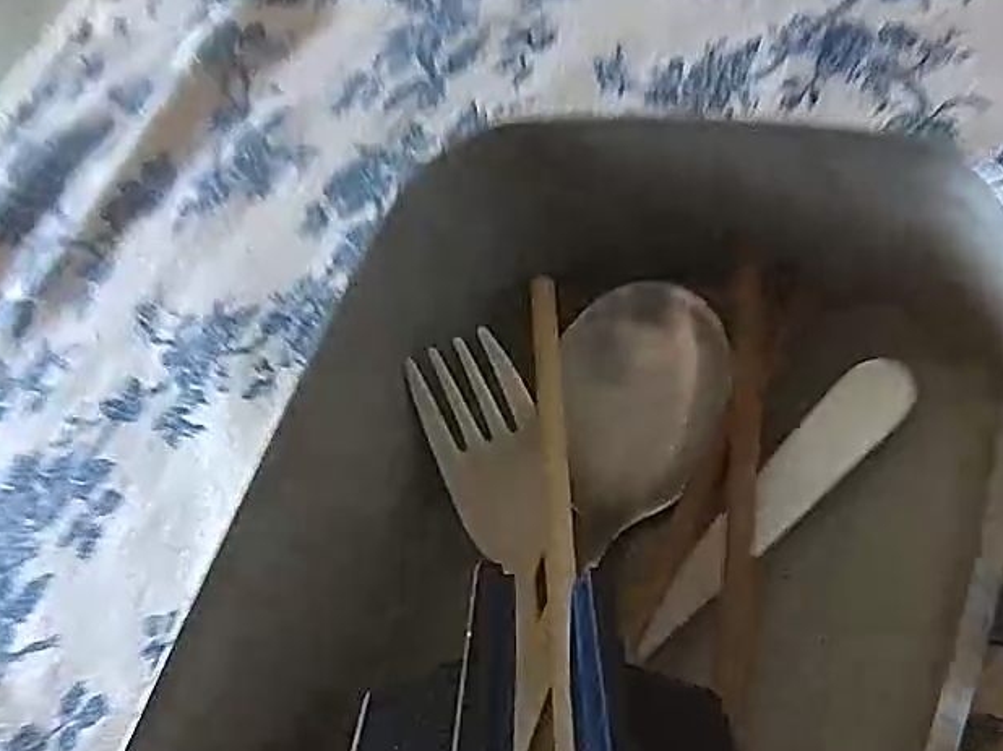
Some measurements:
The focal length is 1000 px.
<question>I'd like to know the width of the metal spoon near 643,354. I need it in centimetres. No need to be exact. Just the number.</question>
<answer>3</answer>
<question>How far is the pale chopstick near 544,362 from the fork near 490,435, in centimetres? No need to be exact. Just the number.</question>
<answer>2</answer>
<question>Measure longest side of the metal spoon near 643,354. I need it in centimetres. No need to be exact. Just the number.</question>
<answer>5</answer>
